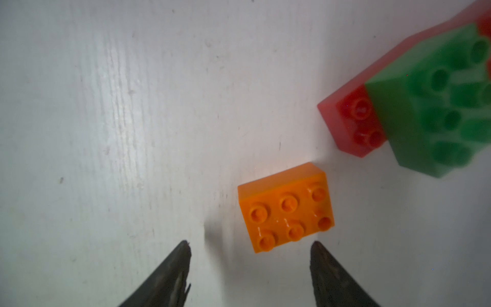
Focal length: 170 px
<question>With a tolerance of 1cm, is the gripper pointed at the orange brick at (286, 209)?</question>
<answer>no</answer>
